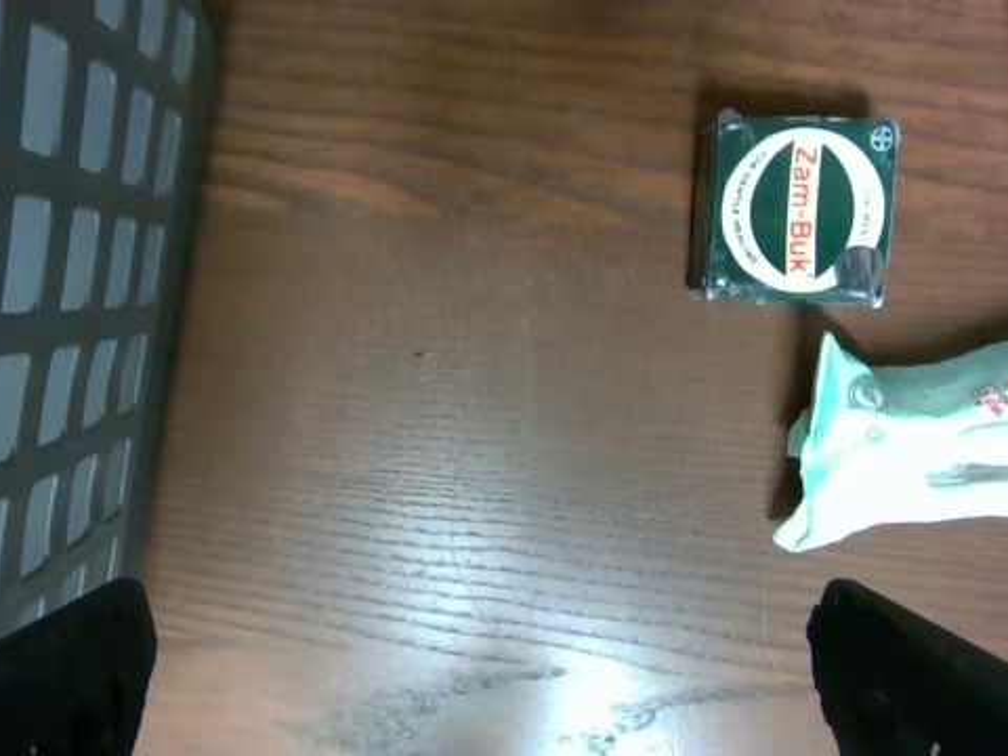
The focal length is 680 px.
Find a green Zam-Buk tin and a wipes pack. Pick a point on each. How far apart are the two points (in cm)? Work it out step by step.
Green Zam-Buk tin: at (794, 185), depth ≈ 23.1 cm
Wipes pack: at (985, 433), depth ≈ 22.4 cm
Difference across the image ≈ 10.4 cm
Depth difference = 23.1 - 22.4 = 0.7 cm
Total distance = √(difference across the image² + depth difference²) = √(10.4² + 0.7²) = 10.4 cm
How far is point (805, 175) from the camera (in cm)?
23.1
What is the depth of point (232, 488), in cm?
28.2
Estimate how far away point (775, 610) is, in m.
0.273
